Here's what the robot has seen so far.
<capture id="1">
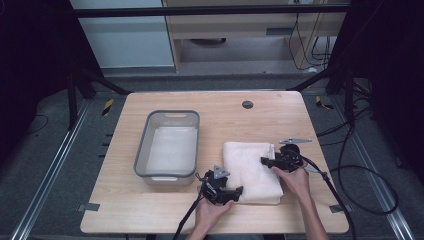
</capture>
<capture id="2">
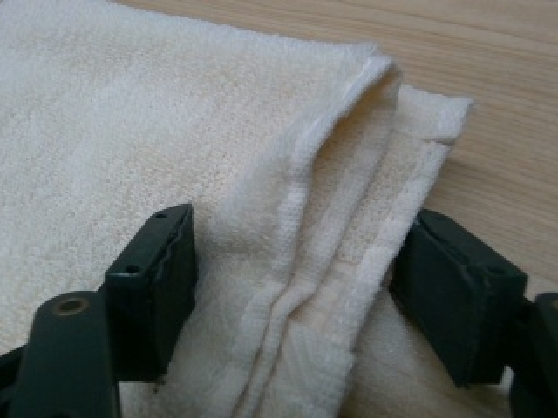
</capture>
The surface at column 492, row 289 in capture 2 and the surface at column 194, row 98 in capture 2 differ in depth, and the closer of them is the surface at column 492, row 289 in capture 2.
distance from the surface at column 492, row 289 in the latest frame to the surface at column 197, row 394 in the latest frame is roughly two inches
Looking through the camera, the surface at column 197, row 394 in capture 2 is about three inches away.
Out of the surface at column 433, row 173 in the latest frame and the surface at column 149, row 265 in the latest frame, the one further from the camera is the surface at column 433, row 173 in the latest frame.
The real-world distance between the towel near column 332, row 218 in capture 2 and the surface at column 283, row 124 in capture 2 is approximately one inch.
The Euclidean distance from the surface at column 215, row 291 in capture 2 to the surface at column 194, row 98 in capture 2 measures two inches.
